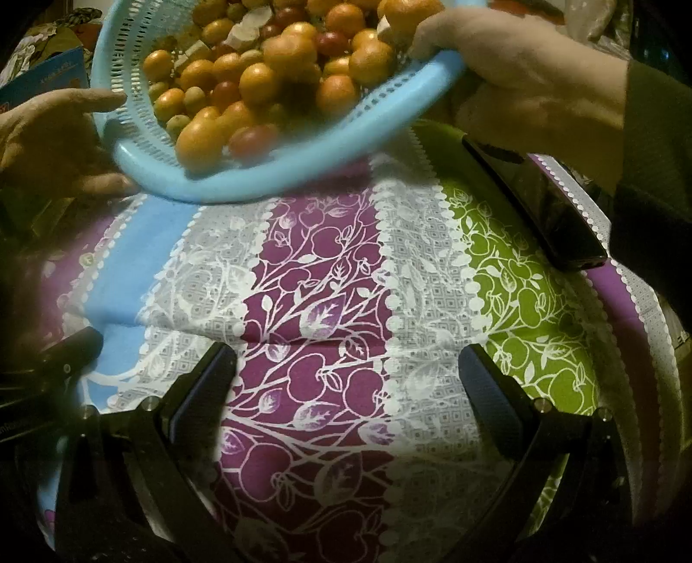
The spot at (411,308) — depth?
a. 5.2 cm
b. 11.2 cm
b.
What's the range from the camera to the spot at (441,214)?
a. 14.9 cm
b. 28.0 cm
a.
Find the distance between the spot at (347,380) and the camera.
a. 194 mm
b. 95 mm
b.
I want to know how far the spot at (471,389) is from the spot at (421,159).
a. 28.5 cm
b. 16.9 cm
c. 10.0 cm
b.
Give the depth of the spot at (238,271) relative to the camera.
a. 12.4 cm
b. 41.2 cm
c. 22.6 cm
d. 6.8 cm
a.
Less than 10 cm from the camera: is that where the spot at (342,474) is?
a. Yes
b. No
a.
